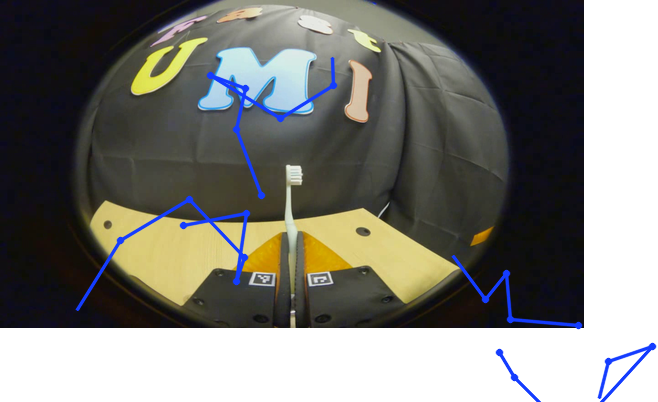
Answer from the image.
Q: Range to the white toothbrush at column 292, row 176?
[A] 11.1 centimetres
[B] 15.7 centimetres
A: [B] 15.7 centimetres
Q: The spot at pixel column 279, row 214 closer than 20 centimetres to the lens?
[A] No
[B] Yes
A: [A] No
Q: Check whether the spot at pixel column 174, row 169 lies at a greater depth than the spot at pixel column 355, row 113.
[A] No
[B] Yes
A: [A] No
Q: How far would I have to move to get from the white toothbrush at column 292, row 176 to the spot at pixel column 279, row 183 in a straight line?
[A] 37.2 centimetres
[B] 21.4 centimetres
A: [A] 37.2 centimetres
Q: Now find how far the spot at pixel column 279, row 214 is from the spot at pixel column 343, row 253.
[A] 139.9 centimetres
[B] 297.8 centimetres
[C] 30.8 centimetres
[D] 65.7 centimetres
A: [C] 30.8 centimetres
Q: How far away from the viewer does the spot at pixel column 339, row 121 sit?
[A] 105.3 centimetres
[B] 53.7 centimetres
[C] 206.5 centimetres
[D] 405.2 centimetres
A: [B] 53.7 centimetres
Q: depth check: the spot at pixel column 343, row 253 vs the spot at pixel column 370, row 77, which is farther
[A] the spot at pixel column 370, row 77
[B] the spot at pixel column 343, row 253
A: [A] the spot at pixel column 370, row 77
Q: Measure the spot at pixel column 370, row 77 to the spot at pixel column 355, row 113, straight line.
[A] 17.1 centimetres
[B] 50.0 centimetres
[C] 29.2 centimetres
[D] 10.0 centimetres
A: [C] 29.2 centimetres
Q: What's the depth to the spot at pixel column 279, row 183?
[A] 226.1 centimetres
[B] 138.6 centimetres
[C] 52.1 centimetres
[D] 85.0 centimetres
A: [C] 52.1 centimetres
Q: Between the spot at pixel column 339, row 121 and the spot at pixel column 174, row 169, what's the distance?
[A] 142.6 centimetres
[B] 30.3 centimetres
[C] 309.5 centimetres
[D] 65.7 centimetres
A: [D] 65.7 centimetres
